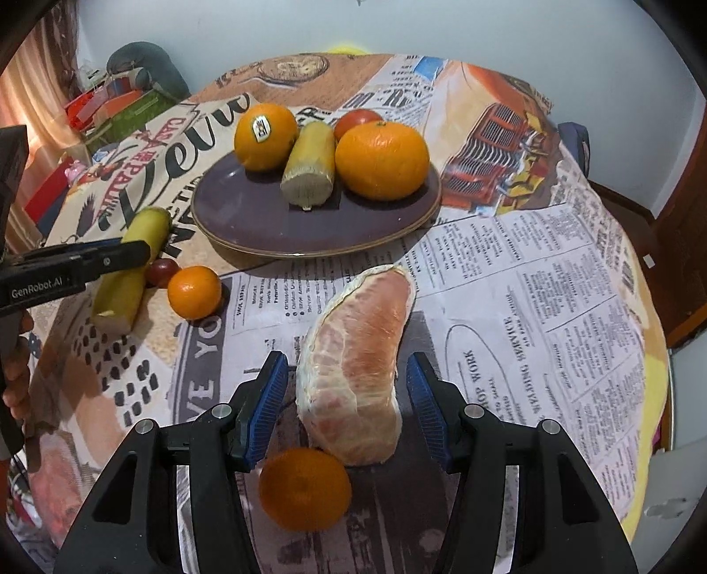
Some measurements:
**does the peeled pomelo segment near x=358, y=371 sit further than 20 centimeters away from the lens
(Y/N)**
N

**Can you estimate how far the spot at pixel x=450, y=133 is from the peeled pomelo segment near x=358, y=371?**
~25.4 centimeters

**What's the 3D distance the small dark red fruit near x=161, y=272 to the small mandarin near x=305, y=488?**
~16.1 centimeters

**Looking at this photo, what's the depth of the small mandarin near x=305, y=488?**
~7.9 centimeters

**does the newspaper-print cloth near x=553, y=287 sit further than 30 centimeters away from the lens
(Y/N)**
N

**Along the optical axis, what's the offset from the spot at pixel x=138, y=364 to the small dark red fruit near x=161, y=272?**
~2.8 centimeters

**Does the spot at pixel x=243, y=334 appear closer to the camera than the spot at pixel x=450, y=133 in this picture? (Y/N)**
Y

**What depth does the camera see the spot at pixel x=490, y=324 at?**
~13.5 centimeters

